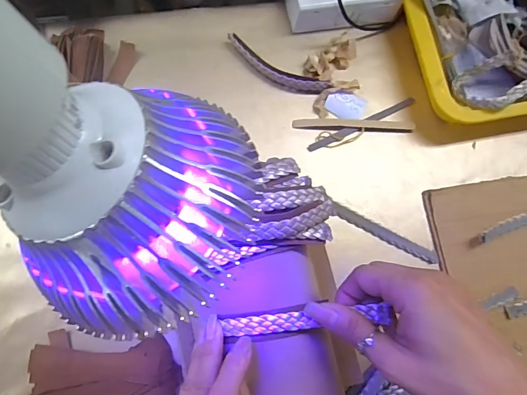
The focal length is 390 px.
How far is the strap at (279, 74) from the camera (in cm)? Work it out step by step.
Endpoints: (227, 34), (330, 87)
Actual span ≈ 12.6 cm
Span in the image = √((330 − 227)² + (87 − 34)²) = 116 px
Distance = focal length × actual span / span in the image = 390 × 12.6 / 116 = 42.4 cm
